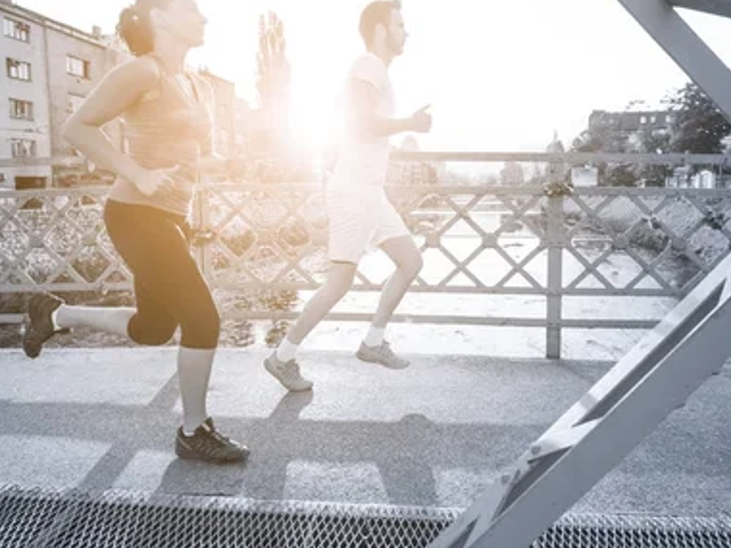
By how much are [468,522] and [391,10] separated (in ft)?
9.40

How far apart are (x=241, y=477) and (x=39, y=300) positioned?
1659 mm

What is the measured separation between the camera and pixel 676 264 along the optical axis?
66.1 feet

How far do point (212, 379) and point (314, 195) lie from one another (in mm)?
1741

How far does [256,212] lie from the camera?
5.20 m

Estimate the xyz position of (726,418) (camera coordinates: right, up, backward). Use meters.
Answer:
(2.00, -0.79, -3.34)

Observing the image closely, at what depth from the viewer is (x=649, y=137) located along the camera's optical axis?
201ft

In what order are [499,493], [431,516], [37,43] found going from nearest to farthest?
[499,493] → [431,516] → [37,43]

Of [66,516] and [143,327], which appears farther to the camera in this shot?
[143,327]

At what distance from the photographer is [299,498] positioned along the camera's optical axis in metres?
2.46

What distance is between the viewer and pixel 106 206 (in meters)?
2.55

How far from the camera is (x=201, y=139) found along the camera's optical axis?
107 inches

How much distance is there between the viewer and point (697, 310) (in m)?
1.71

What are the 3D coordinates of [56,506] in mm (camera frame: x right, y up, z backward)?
(-1194, -893, -2351)

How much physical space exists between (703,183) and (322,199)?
19.6 m

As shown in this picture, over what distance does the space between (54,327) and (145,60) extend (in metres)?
1.68

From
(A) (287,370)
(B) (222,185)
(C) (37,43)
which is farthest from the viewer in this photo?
(C) (37,43)

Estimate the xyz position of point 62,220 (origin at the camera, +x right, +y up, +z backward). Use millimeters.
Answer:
(-2848, 515, -5543)

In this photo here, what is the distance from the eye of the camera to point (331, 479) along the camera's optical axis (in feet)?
8.66

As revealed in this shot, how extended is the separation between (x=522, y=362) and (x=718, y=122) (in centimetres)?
4462

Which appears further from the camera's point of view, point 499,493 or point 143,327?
point 143,327

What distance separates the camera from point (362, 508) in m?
2.31

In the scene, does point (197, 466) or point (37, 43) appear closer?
point (197, 466)
